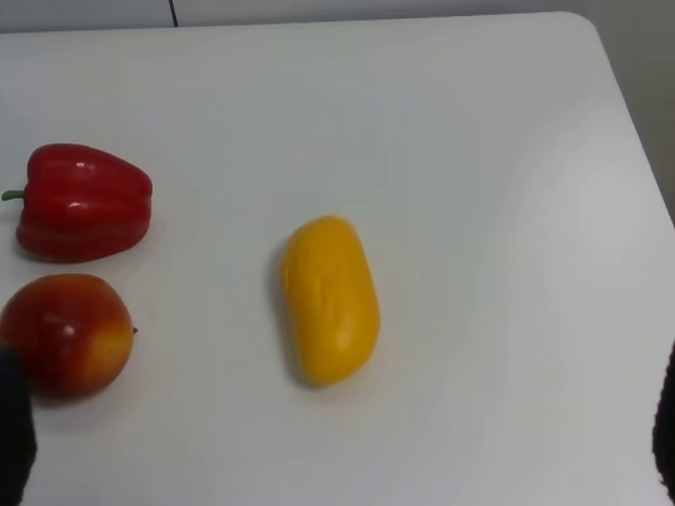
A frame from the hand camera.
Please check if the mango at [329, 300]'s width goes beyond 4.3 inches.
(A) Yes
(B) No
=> B
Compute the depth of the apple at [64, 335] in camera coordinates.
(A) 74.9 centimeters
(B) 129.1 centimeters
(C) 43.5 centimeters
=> C
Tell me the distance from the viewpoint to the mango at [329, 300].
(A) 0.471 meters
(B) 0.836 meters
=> A
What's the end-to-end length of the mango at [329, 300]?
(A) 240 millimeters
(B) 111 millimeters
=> B
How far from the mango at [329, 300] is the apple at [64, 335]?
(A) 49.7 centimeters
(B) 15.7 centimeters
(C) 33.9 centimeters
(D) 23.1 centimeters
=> B
